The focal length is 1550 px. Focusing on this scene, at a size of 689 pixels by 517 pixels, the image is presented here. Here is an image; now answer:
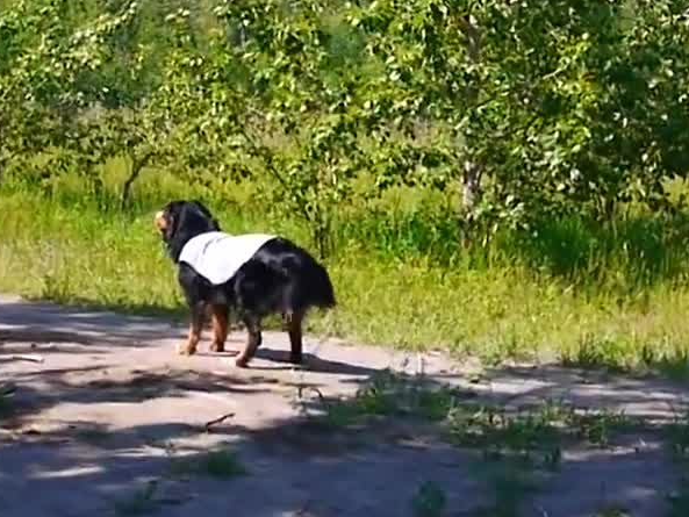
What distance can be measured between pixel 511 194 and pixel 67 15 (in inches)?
287

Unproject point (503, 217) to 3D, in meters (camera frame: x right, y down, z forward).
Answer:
(1.39, -0.36, 13.64)

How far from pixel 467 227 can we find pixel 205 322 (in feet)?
16.9

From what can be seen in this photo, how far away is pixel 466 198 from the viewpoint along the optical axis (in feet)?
46.2

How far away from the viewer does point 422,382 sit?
28.0 feet

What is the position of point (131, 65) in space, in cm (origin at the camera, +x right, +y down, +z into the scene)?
(-258, -234, 1866)

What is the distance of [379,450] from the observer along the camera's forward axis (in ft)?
23.1

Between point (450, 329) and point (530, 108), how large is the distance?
345cm

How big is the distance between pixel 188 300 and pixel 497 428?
2342 mm

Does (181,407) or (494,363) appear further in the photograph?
(494,363)

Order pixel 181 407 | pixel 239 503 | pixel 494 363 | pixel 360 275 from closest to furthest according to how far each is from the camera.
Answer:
pixel 239 503
pixel 181 407
pixel 494 363
pixel 360 275

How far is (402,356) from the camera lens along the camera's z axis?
9.85 metres

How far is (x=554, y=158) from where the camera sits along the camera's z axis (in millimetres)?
13117

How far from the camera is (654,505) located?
6.24 metres

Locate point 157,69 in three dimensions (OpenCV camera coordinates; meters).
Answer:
(-2.29, -2.32, 18.88)

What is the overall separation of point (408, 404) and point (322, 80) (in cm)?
684

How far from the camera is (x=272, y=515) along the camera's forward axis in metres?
5.98

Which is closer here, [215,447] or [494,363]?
[215,447]

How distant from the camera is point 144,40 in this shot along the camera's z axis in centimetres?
2343

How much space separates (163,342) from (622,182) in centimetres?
572

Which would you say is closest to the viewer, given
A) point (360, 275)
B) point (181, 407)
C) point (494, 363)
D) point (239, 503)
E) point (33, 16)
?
point (239, 503)

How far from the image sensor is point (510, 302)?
1214cm

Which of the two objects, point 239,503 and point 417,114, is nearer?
point 239,503
